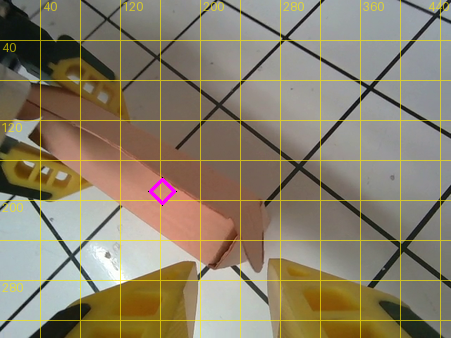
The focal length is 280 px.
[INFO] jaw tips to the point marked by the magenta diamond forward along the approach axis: 5.1 centimetres
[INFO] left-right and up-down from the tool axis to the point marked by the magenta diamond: left by 3.3 centimetres, up by 0.2 centimetres
